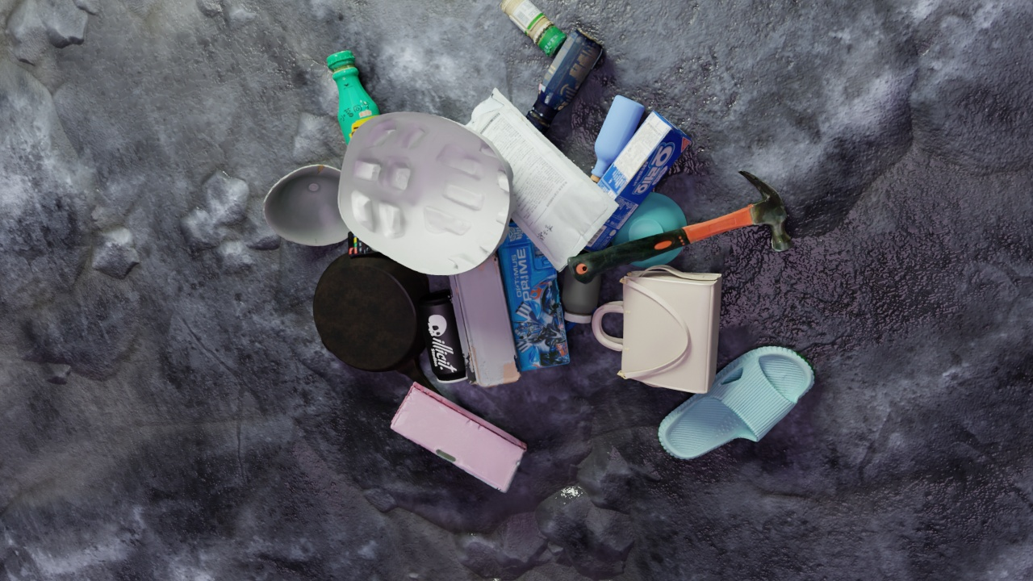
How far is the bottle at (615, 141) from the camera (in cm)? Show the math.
Opposite edges: (631, 99), (595, 181)
True span ≈ 13.7 cm
Apparent span = √((631 - 595)² + (181 - 99)²) = 90 px
Focal length ≈ 740 px
Depth = focal length · true span / apparent span = 740 · 13.7 / 90 = 112.6 cm
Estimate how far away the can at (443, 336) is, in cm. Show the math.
Opposite edges: (432, 292), (451, 382)
True span ≈ 15.8 cm
Apparent span = √((451 - 432)² + (382 - 292)²) = 92 px
Depth = focal length · true span / apparent span = 740 · 15.8 / 92 = 127.1 cm
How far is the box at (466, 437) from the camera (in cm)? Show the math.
Opposite edges: (400, 403), (516, 469)
True span ≈ 23.0 cm
Apparent span = √((516 - 400)² + (469 - 403)²) = 133 px
Depth = focal length · true span / apparent span = 740 · 23.0 / 133 = 128.0 cm
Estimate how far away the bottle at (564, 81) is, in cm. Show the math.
Opposite edges: (591, 38), (534, 125)
True span ≈ 15.8 cm
Apparent span = √((591 - 534)² + (125 - 38)²) = 104 px
Depth = focal length · true span / apparent span = 740 · 15.8 / 104 = 112.4 cm
